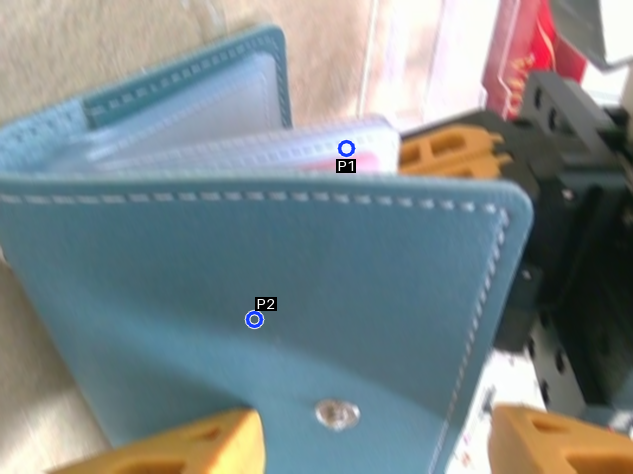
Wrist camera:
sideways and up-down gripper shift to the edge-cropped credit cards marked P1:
Left: 5 millimeters / up: 52 millimeters
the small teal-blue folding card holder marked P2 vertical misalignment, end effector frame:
Up: 29 millimeters
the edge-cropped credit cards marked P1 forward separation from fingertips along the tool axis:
18 millimeters
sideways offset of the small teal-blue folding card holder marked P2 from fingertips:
Left: 20 millimeters
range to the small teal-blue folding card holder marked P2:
77 millimeters
